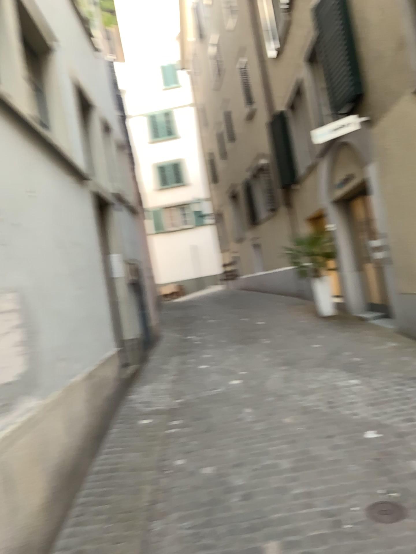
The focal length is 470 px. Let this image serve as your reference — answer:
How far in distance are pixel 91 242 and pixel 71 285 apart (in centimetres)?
125

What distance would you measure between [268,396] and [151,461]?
139cm

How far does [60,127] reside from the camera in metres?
4.88

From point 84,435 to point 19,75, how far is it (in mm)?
2820

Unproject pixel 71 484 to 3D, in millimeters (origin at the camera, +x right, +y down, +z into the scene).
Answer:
(-857, 1308, 2910)

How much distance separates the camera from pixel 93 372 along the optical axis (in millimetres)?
4051

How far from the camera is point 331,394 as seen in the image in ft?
13.5

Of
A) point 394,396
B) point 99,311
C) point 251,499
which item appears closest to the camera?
point 251,499

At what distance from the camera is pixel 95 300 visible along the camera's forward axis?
462 cm

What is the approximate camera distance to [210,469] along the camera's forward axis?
3.09 m

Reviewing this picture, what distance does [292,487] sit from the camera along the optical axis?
2.71 m

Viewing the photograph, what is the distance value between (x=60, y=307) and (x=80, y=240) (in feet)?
3.77

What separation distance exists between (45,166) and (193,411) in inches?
96.5

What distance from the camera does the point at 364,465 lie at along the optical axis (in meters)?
2.82

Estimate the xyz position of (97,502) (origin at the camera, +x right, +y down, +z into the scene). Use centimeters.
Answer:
(-68, 139, 285)

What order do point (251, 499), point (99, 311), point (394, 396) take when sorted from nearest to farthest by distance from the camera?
point (251, 499) < point (394, 396) < point (99, 311)

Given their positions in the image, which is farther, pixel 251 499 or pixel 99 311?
pixel 99 311

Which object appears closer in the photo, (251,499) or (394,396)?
(251,499)

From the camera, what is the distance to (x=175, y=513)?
8.69 ft

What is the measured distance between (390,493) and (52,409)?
195 centimetres

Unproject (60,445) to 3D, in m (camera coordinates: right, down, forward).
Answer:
(-0.90, 1.03, 2.82)

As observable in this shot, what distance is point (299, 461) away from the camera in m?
3.00
